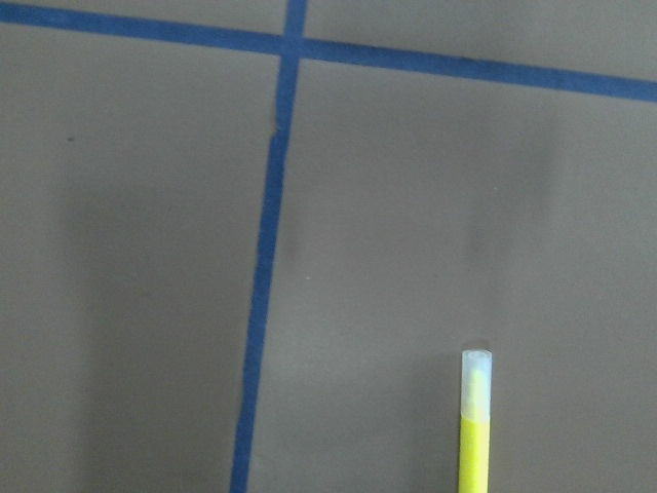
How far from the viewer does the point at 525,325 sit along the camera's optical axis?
25.9 cm

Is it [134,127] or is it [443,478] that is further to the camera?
[443,478]

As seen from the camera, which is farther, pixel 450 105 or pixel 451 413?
pixel 451 413

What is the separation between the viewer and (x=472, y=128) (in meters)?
0.24

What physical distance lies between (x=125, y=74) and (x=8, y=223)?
10.4 cm

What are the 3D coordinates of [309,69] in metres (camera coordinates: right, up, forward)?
(-0.010, 0.090, 0.243)

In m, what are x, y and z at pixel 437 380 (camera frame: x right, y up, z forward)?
(0.060, -0.075, 0.264)

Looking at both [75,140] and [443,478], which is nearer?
[75,140]

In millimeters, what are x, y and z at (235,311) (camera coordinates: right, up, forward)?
(-52, -37, 261)

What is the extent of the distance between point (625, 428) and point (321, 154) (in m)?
0.23

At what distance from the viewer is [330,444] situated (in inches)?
10.66

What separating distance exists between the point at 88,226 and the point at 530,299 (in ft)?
0.79

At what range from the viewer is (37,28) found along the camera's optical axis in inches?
9.55

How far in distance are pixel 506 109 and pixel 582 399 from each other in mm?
164

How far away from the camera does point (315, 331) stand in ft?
0.86

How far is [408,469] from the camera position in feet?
0.89

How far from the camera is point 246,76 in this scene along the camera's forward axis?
244mm

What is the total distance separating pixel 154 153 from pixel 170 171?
0.040ft

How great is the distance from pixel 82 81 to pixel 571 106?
0.828 feet

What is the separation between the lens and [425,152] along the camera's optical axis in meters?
0.25

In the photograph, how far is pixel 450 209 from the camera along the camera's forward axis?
251mm
